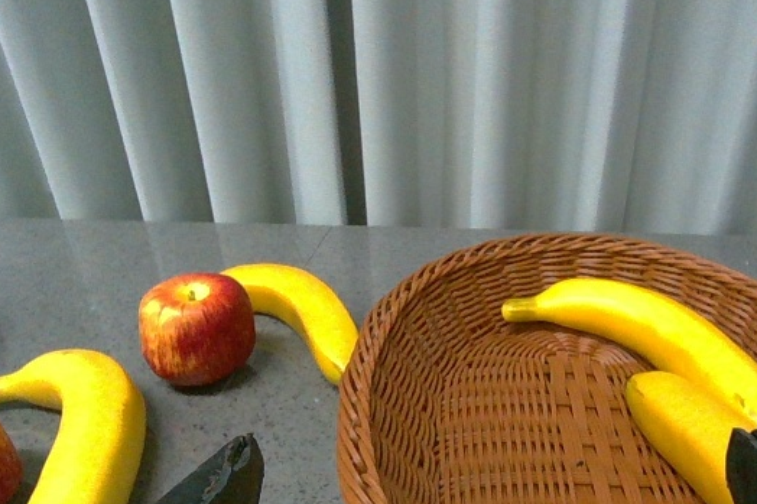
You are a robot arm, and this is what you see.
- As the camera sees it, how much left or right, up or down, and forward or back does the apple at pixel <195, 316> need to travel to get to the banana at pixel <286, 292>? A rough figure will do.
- 0.04 m to the right / 0.02 m up / 0.07 m forward.
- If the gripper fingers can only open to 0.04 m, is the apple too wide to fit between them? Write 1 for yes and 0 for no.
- 1
